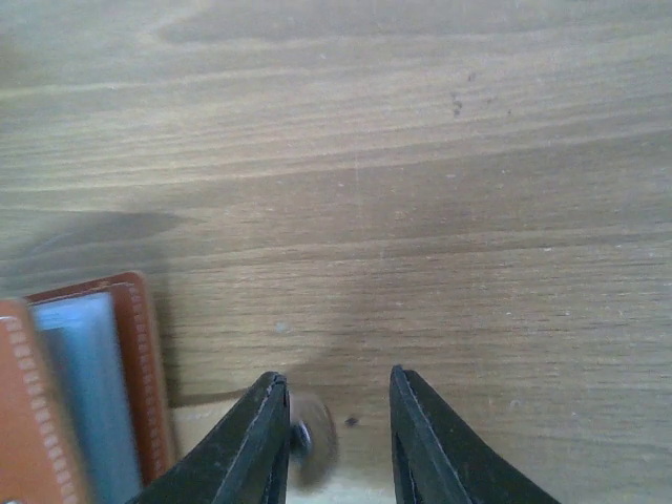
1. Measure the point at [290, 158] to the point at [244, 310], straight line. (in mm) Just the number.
50
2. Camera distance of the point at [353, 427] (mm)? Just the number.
113
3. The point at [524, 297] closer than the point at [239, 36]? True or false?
true
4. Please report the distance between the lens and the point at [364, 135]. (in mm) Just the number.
126
